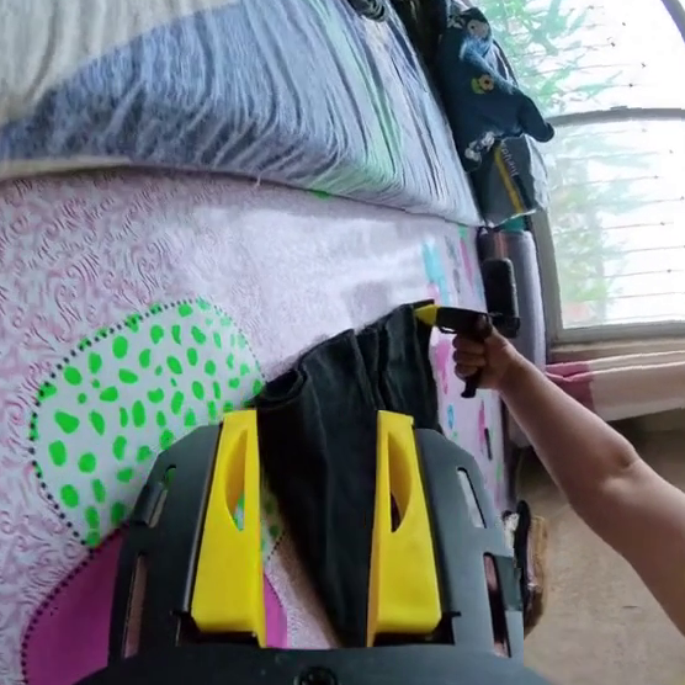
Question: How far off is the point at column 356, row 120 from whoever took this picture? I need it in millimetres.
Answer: 257 millimetres.

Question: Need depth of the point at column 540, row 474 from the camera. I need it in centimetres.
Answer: 177.1 centimetres.

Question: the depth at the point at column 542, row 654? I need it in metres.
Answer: 0.827 metres.

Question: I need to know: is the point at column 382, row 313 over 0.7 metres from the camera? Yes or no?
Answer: No.

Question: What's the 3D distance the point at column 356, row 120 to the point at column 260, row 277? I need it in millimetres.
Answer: 157 millimetres.

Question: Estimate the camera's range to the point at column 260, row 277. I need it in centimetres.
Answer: 22.0 centimetres.

